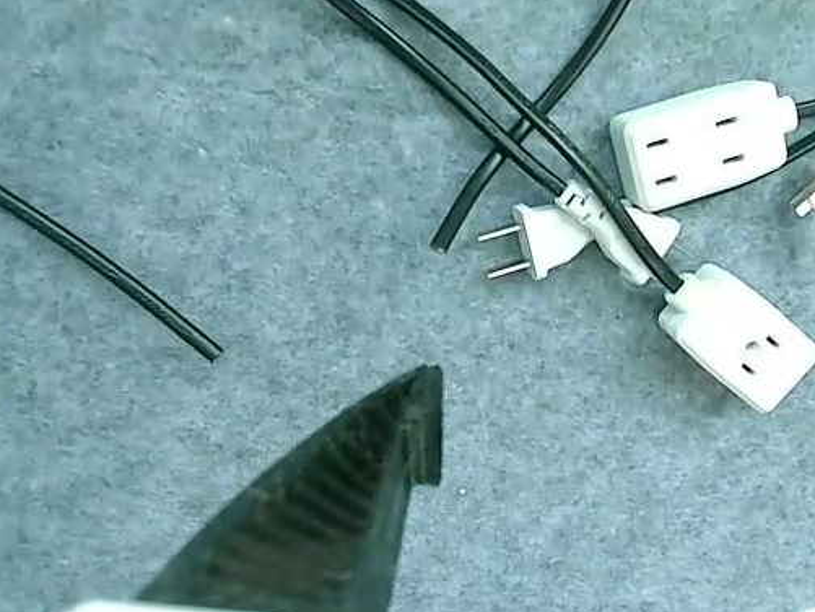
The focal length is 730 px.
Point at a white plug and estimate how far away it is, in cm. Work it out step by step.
Position in the image: (701, 142)
Edge pixels: (618, 169), (795, 115)
Size in pixels = sqrt((795 - 618)^2 + (169 - 115)^2) = 185 px
True size: about 5.6 cm
Distance from the camera = focal length * true size / size in pixels = 730 * 5.6 / 185 = 22.1 cm
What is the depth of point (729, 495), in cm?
27.3
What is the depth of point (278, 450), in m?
0.249
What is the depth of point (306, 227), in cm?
23.4
